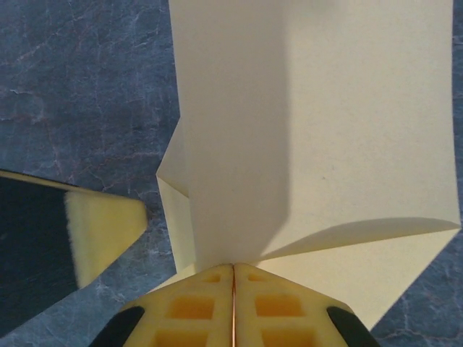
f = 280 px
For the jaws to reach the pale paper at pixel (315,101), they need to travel 3 centimetres right, 5 centimetres up and 5 centimetres forward.
